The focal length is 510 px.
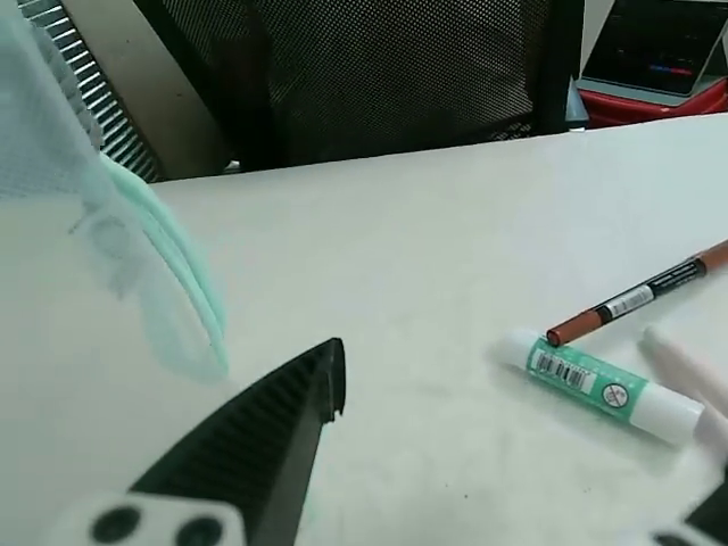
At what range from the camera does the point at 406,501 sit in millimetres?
216

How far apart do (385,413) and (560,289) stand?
0.399 ft

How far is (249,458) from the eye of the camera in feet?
0.310

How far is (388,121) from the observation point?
0.575m

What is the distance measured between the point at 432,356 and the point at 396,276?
66 millimetres

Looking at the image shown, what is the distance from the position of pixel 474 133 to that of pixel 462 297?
359mm

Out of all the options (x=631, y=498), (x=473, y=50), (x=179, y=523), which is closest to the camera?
(x=179, y=523)

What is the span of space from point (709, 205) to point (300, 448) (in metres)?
0.319

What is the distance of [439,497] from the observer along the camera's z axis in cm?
21.5

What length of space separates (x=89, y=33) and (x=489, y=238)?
35.55 inches

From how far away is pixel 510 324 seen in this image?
0.274 m

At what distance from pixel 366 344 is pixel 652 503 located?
0.147 meters

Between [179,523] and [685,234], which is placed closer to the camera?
[179,523]

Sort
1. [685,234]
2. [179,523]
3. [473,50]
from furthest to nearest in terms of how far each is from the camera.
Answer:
[473,50] > [685,234] > [179,523]

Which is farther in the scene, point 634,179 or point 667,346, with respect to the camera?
point 634,179

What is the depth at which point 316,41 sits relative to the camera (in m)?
0.504

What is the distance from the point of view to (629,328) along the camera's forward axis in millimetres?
262

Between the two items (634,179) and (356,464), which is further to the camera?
(634,179)

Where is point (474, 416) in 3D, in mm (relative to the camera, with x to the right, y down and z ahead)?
(47, 67, 239)

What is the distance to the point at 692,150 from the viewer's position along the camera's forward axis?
0.362 metres

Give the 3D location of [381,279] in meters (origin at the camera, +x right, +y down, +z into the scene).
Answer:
(0.005, 0.004, 0.316)

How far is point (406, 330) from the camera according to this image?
0.283 metres

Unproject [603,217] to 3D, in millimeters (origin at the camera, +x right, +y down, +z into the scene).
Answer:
(145, -35, 324)
